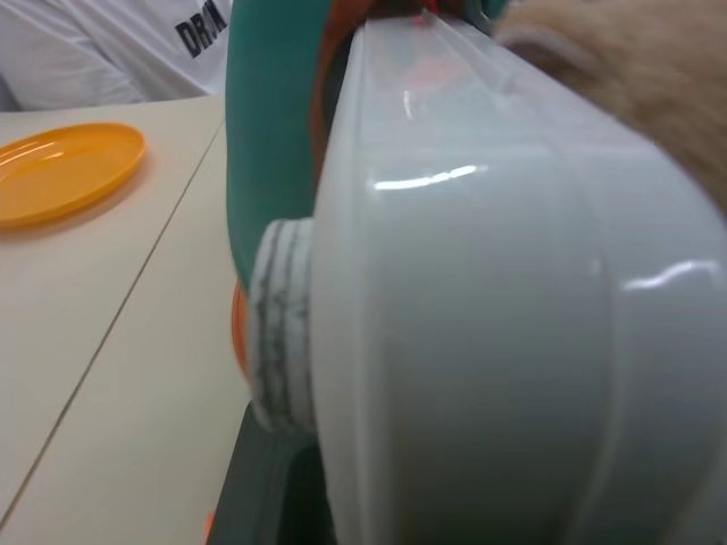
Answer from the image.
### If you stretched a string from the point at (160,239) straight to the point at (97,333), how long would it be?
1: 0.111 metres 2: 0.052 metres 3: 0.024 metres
1

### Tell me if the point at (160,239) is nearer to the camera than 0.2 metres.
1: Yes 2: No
2

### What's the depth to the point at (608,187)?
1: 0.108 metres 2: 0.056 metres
2

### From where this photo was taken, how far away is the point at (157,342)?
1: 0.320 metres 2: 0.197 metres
1

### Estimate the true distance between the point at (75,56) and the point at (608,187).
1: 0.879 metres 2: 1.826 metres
1

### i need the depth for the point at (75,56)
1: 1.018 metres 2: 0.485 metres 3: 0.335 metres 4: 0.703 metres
4

